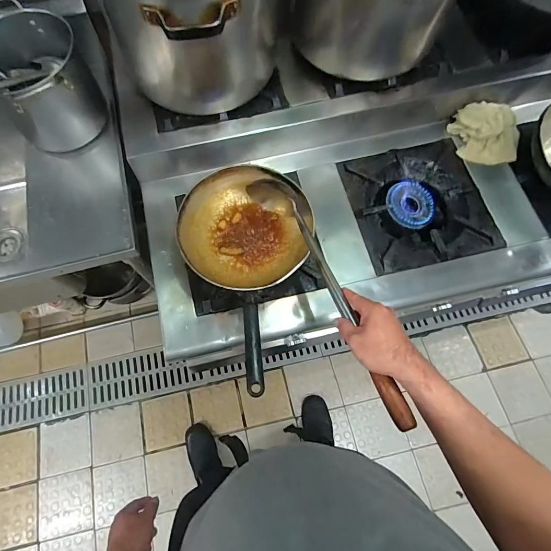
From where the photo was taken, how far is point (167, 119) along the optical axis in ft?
2.54

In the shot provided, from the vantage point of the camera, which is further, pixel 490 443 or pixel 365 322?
pixel 365 322

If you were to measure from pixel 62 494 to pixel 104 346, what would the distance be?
0.61m

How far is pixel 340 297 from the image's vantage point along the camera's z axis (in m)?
0.58

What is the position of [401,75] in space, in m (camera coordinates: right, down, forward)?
(0.297, -0.480, 0.834)

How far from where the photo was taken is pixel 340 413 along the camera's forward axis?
5.076ft

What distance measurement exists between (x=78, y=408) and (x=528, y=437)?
2.01 m

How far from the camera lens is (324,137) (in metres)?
0.86

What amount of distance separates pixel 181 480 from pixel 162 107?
139.6cm

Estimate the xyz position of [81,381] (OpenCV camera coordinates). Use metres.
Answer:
(-0.919, 0.495, 1.566)

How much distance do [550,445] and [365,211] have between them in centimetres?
156.5

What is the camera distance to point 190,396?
154.0 centimetres

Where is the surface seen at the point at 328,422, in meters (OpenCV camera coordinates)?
(0.213, 0.616, 1.502)

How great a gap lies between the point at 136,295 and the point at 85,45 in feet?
3.38

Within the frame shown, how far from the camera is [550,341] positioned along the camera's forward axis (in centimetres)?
173.9

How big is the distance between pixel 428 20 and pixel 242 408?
145.2 centimetres

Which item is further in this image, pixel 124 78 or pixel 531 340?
pixel 531 340

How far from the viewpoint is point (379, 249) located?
32.26 inches

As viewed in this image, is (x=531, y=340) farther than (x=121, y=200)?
Yes

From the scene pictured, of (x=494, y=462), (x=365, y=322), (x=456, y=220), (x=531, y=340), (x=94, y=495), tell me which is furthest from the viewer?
(x=531, y=340)

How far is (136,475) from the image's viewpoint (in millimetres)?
1443

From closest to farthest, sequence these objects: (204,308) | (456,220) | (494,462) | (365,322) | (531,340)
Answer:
(494,462)
(365,322)
(204,308)
(456,220)
(531,340)

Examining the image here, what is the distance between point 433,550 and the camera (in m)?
0.29
